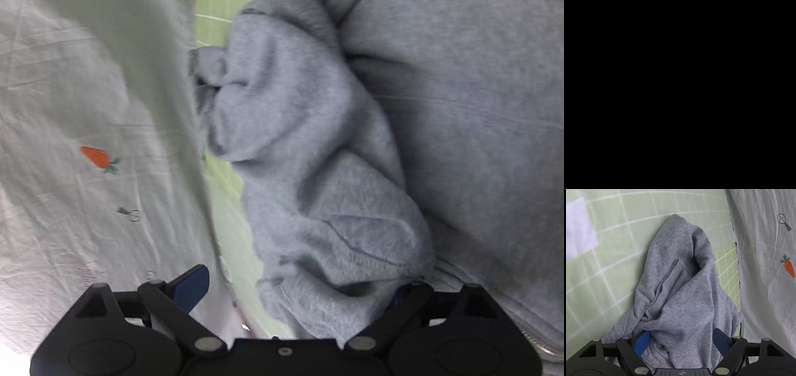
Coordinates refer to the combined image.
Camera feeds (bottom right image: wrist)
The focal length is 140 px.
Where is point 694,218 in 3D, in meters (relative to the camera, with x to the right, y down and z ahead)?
(0.024, -0.117, 0.227)

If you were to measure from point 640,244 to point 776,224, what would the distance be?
1.181 ft

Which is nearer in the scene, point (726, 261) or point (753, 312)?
point (726, 261)

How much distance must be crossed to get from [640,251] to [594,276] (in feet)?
0.20

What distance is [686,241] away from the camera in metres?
0.17

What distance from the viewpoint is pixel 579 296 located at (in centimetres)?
10.4

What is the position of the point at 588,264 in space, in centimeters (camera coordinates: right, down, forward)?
(-8.9, -2.0, 11.0)

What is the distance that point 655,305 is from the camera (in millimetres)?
144

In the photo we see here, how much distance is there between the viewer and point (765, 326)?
1.488ft

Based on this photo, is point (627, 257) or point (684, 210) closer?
point (627, 257)

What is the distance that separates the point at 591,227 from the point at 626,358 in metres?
0.12

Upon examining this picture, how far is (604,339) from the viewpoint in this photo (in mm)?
118

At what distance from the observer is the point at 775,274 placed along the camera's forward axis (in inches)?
13.84

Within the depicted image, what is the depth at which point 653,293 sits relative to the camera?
148mm

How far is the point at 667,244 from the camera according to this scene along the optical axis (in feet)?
0.52

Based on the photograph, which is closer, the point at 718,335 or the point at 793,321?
the point at 718,335

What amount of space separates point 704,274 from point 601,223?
0.444ft
